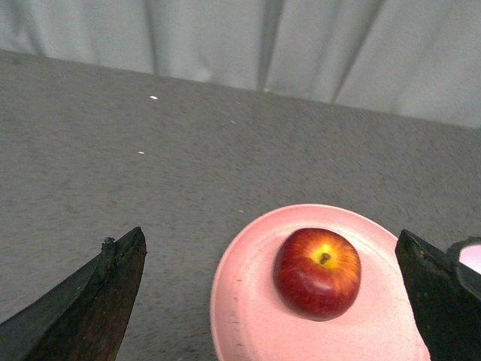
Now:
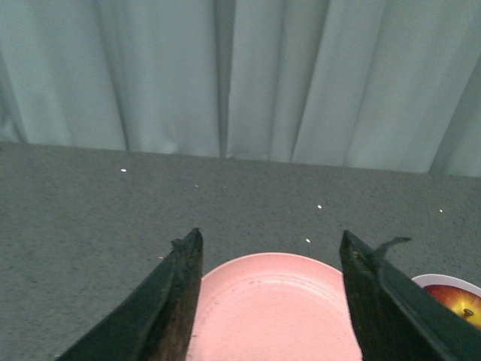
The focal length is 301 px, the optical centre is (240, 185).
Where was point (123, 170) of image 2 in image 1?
[153, 97]
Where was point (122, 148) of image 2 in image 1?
[150, 71]
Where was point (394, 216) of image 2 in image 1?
[439, 173]
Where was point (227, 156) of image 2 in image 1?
[265, 89]
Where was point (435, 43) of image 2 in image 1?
out of view
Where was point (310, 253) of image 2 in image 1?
[351, 206]
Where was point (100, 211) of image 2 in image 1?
[133, 142]
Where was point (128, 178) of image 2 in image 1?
[160, 107]
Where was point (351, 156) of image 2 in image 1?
[401, 102]
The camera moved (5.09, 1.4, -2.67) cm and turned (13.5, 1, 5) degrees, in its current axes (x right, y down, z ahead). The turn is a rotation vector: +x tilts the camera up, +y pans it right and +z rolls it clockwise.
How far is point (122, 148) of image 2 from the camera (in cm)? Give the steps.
Same point in image 1: (150, 71)
Lens distortion: small
Corrected for the turn = (150, 71) rotated by (-13.5, -1, -5) degrees = (143, 154)
Parallax in x = 143 - 122 = 21 px
Pixels from centre = 143 - 240 = -97 px
Depth = (focal length * move right - pixels from centre * move ahead) / parallax = (301 * 5.09 - (-97) * (-2.67)) / 21 = (1532.09 - 258.99) / 21 = 1273.1 / 21 = 60.6 cm
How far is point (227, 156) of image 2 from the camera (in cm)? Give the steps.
Same point in image 1: (265, 89)
Lens distortion: small
Corrected for the turn = (265, 89) rotated by (-13.5, -1, -5) degrees = (254, 161)
Parallax in x = 254 - 227 = 27 px
Pixels from centre = 254 - 240 = 14 px
Depth = (focal length * move right - pixels from centre * move ahead) / parallax = (301 * 5.09 - 14 * (-2.67)) / 27 = (1532.09 - (-37.38)) / 27 = 1569.47 / 27 = 58.1 cm
